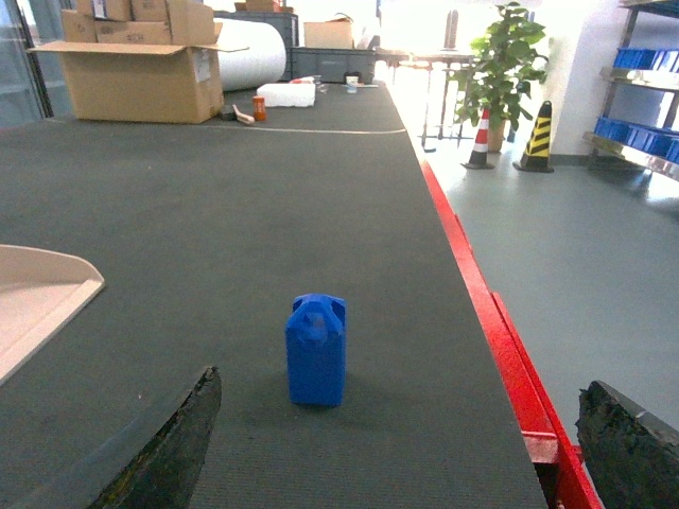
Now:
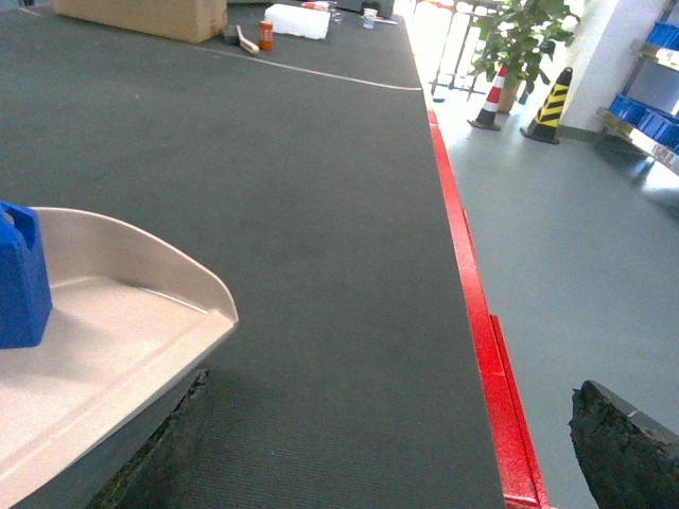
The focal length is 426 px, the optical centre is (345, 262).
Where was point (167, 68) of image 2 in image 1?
[173, 144]
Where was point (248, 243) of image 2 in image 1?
[258, 263]
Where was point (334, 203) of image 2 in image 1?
[334, 224]
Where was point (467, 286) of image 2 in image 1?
[466, 273]
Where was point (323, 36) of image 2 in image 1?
[311, 103]
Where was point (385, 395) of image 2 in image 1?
[397, 362]
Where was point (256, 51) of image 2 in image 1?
[251, 121]
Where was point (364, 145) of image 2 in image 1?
[357, 179]
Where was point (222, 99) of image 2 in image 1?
[224, 160]
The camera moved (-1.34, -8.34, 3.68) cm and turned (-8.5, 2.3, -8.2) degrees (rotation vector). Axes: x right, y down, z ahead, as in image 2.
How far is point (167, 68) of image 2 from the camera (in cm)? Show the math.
In image 1: (173, 144)
Lens distortion: small
Without the rotation = (173, 144) rotated by (8.5, -2.3, 8.2) degrees = (167, 43)
Parallax in y = 43 - 68 = -25 px
Pixels from centre = 43 - 262 = -219 px
Depth = (focal length * move down - pixels from centre * move ahead) / parallax = (426 * (-8.34) - (-219) * 3.68) / (-25) = (-3552.84 - (-805.92)) / (-25) = -2746.92 / (-25) = 109.9 cm
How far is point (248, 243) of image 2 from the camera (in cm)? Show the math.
In image 1: (258, 263)
Lens distortion: small
Without the rotation = (258, 263) rotated by (8.5, -2.3, 8.2) degrees = (244, 185)
Parallax in y = 185 - 243 = -58 px
Pixels from centre = 185 - 262 = -77 px
Depth = (focal length * move down - pixels from centre * move ahead) / parallax = (426 * (-8.34) - (-77) * 3.68) / (-58) = (-3552.84 - (-283.36)) / (-58) = -3269.48 / (-58) = 56.4 cm
